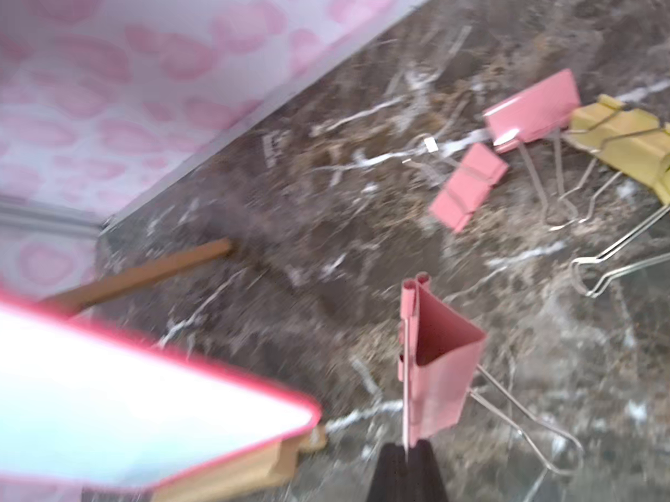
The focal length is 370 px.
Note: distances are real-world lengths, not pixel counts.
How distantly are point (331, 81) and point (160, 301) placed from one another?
14.11 inches

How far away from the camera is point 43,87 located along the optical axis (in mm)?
444

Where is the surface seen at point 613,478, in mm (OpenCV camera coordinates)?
(140, 108, 161)

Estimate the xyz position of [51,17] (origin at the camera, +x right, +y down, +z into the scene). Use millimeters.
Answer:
(-236, -186, 364)

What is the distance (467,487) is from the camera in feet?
0.70

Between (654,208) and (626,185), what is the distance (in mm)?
18

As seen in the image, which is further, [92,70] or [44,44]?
[92,70]

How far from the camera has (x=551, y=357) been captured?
0.19m

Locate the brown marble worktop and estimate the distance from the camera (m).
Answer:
(616, 437), 0.162 m

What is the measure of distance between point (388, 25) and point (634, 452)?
331 millimetres

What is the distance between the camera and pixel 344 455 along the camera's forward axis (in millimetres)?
285

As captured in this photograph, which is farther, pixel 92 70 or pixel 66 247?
pixel 66 247

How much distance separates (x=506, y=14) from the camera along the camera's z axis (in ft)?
0.77

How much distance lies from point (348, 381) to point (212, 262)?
0.24 meters

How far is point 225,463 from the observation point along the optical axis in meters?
0.30

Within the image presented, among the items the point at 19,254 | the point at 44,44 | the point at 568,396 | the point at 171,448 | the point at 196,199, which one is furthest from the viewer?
the point at 19,254

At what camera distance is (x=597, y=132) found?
0.17m

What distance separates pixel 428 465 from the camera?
0.260ft
